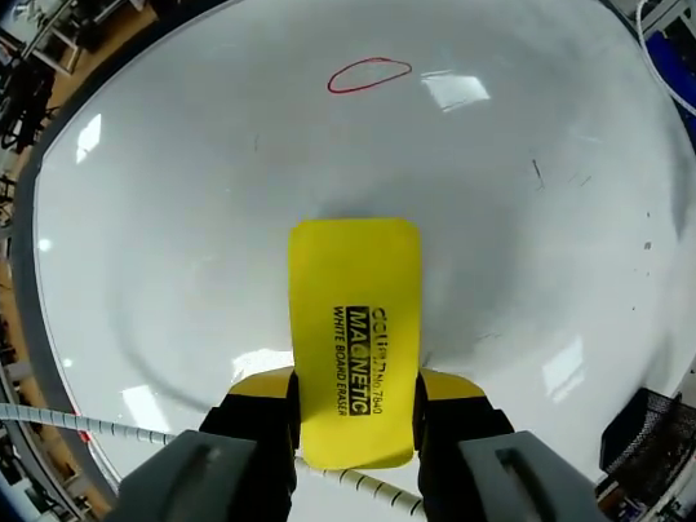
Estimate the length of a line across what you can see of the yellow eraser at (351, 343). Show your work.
True size ≈ 4.4 cm
Endpoints: (293, 343), (419, 343)
Size in pixels = 419 - 293 = 126 px
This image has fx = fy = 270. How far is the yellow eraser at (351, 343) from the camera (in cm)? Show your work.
Depth = focal length · true size / size in pixels = 270 · 4.4 / 126 = 9.4 cm
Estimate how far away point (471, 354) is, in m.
0.13
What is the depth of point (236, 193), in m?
0.13
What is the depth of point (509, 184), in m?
0.13
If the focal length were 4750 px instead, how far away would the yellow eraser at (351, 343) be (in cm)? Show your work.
Depth = focal length · true size / size in pixels = 4750 · 4.4 / 126 = 165.9 cm
